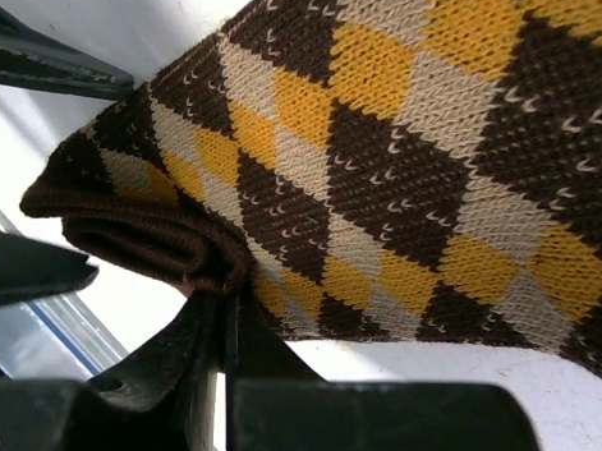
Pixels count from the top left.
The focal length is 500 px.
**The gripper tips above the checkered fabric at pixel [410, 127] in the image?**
no

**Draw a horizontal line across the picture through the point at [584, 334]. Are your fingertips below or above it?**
above

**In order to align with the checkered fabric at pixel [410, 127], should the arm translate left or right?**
right

